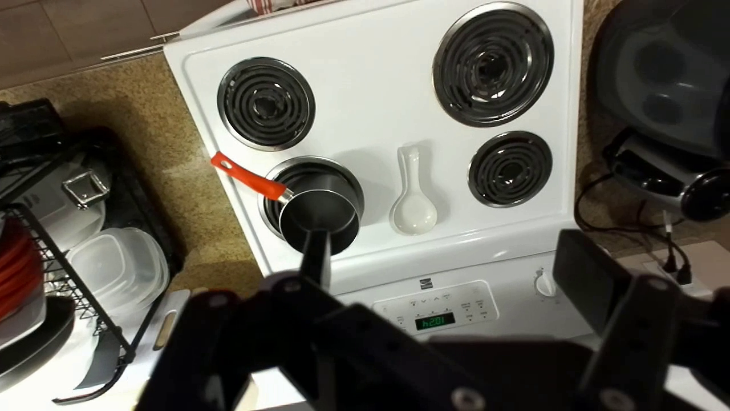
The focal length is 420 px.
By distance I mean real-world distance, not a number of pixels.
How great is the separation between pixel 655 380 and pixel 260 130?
32.26 inches

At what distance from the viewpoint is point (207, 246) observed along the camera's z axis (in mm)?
1023

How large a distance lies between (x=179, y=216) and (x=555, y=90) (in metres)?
0.857

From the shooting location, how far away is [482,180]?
0.909 metres

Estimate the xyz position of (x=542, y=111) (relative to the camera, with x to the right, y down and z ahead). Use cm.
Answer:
(35.3, -19.1, 84.5)

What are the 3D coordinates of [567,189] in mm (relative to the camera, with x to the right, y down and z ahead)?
(449, -38, 943)

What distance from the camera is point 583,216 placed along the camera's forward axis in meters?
1.019

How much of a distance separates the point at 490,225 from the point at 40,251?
0.860m

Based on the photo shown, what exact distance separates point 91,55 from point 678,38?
174.9 cm

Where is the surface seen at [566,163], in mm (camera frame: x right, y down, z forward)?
(430, -93, 909)

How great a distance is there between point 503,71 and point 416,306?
1.625 ft

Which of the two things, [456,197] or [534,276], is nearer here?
[534,276]

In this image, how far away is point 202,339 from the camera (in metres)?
0.094

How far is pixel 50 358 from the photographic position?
64.2cm

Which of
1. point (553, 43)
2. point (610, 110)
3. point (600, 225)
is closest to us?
point (553, 43)

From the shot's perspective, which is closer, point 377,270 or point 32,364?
point 32,364

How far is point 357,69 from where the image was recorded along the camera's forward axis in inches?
30.87

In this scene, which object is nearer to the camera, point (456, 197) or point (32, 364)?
point (32, 364)

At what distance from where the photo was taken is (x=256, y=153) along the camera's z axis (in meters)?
0.853

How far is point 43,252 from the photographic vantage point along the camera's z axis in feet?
2.136

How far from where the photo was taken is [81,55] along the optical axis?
5.003 feet

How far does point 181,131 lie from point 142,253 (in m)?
0.272

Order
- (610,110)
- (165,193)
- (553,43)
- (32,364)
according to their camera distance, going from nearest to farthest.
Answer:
1. (32,364)
2. (553,43)
3. (610,110)
4. (165,193)
